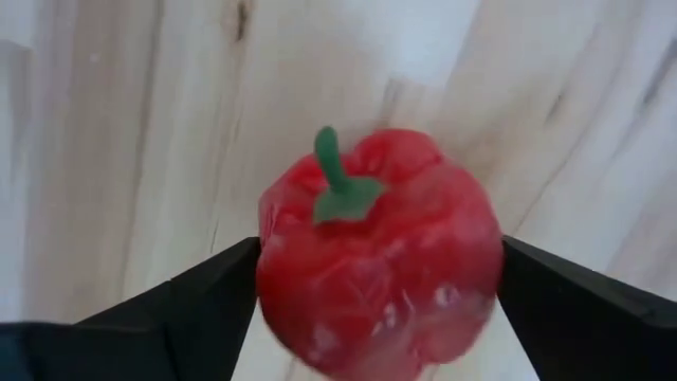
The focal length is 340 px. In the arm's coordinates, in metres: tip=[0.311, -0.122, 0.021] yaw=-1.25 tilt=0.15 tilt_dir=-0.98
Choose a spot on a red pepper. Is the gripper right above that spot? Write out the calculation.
Red pepper: pixel (382, 243)
Where the gripper would land: (374, 250)
Gap right in the picture ≈ -0.004 m
Gap up in the picture ≈ 0.015 m
Picture right, in the arm's axes = (cos(yaw), sin(yaw)) = (cos(-1.25), sin(-1.25)) = (0.315, -0.949)
Picture up, in the arm's axes = (-sin(yaw), cos(yaw)) = (0.949, 0.315)
Move = gap right × picture right + gap up × picture up = -0.004 × (0.315, -0.949) + 0.015 × (0.949, 0.315) = (0.013, 0.009) m
New position = tip + move = (0.311, -0.122) + (0.013, 0.009) = (0.324, -0.113) m
Distance to move = √(0.013² + 0.009²) = 0.016 m
Lined up (within 0.02 m)? 0.016 < 0.02, so yes
